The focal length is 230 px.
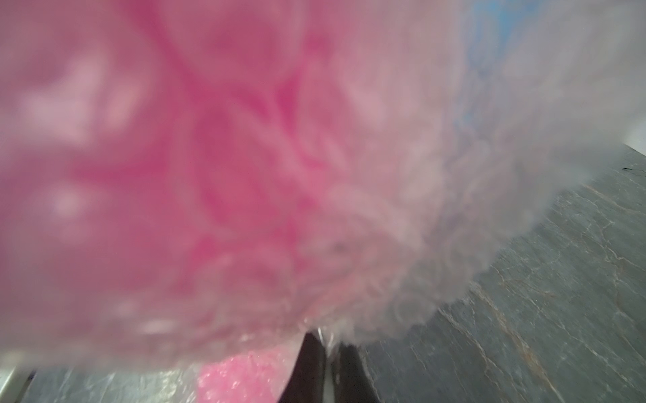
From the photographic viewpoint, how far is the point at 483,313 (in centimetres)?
16.7

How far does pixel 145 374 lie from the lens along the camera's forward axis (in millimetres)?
128

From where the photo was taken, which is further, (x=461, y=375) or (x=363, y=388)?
(x=461, y=375)

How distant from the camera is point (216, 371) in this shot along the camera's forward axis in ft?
0.322

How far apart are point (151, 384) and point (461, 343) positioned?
0.190 meters

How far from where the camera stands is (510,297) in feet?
0.581

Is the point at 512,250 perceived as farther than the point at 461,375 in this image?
Yes

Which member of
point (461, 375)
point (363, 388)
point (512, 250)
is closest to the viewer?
point (363, 388)

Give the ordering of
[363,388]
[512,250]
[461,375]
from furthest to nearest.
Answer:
[512,250] → [461,375] → [363,388]

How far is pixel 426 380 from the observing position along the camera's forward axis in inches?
5.40

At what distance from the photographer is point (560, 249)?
21.4cm

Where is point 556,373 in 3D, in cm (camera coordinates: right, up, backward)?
(14.9, -10.7, -14.6)

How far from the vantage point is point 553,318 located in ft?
0.556

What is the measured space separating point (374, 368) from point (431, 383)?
0.034m

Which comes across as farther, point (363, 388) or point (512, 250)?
point (512, 250)

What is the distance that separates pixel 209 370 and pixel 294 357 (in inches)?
2.30

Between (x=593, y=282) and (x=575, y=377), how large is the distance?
3.62 inches

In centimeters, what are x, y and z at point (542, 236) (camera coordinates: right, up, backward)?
(21.4, -3.7, -22.2)

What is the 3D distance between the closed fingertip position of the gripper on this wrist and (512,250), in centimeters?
20.4

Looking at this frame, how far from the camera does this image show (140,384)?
12.5 centimetres

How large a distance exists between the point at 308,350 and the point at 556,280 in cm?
23.2

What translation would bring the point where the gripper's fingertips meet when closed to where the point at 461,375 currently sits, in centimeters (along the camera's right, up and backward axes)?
(8.4, -5.4, -4.6)

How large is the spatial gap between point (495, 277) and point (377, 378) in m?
0.127

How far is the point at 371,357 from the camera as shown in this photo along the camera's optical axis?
14.2 cm

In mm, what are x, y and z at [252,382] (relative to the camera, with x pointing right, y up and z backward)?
(-30, -72, -94)

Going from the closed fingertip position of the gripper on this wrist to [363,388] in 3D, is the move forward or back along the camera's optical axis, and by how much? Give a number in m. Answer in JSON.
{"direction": "back", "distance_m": 0.036}
